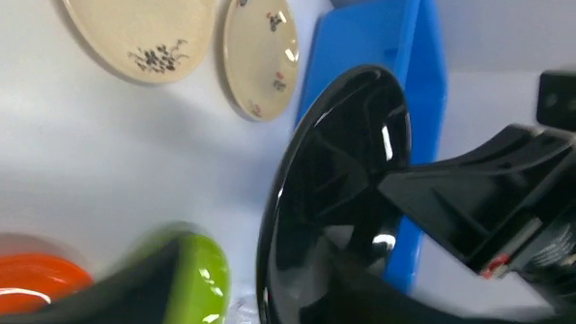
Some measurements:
Which side edge of the image, left or right, would the beige plate at pixel 143,11 reach if pushed sideways along the longest route out? -> right
After turning this image 90 degrees to the left, is the beige plate at pixel 143,11 in the top or bottom half? -> bottom
